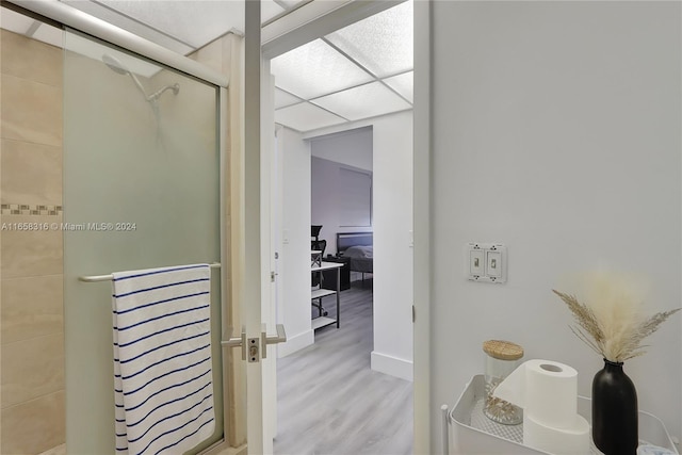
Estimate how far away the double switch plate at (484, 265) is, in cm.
94.3
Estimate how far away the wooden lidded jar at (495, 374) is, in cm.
82.6
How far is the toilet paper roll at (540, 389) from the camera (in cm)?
65.1
